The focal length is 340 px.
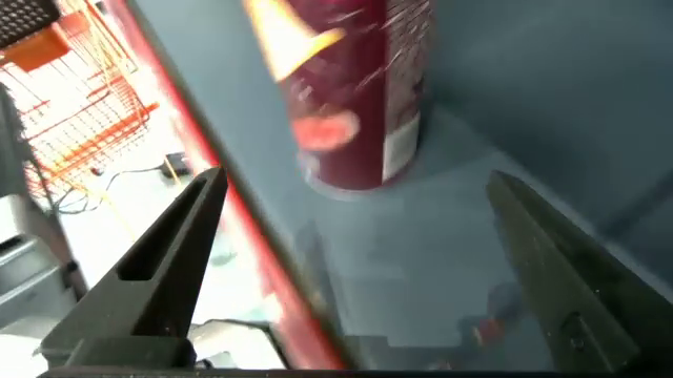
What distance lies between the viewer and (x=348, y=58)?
0.121 m

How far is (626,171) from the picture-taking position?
0.189m

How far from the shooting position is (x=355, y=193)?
0.653ft

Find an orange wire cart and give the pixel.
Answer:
(74, 95)

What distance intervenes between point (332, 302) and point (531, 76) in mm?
195

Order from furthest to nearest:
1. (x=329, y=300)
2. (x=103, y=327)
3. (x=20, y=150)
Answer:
1. (x=20, y=150)
2. (x=329, y=300)
3. (x=103, y=327)

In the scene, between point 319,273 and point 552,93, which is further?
point 552,93

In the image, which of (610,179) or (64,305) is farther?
(64,305)

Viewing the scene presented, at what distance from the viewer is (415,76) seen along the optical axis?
0.467 feet

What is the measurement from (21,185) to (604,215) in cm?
46.5

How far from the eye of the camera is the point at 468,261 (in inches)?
6.76

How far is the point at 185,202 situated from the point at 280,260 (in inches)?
3.73

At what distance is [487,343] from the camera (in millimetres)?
152

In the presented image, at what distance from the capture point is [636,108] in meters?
0.209

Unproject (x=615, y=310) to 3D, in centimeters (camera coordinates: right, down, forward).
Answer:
(5.6, 2.5, 6.9)

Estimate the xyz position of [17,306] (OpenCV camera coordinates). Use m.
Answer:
(-0.259, 0.100, 0.280)

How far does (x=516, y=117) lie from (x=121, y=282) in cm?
22.2

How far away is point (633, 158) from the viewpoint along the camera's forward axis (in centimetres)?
19.3
